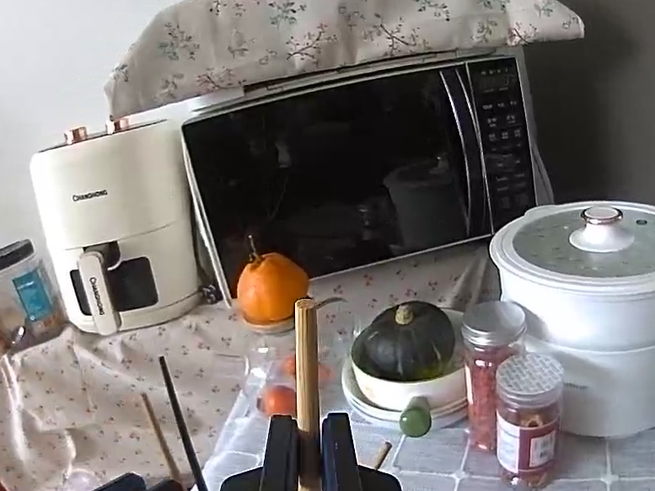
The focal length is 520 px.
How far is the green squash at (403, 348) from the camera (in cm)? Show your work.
Physical span ≈ 8.2 cm
Endpoints: (403, 303), (403, 381)
Apparent span = 381 − 303 = 78 px
Depth = focal length × physical span ÷ apparent span = 520 × 8.2 ÷ 78 = 54.7 cm
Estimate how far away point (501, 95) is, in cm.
60.1
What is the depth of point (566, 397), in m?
0.434
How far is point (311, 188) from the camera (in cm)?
63.1
